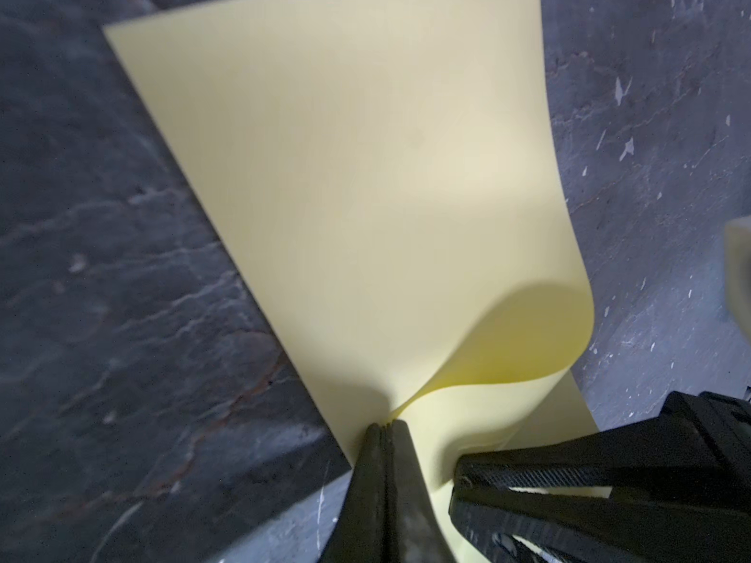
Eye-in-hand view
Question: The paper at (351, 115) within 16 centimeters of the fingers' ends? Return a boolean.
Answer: True

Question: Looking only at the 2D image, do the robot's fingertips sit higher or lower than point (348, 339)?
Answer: Lower

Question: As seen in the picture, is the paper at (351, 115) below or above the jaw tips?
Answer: Above

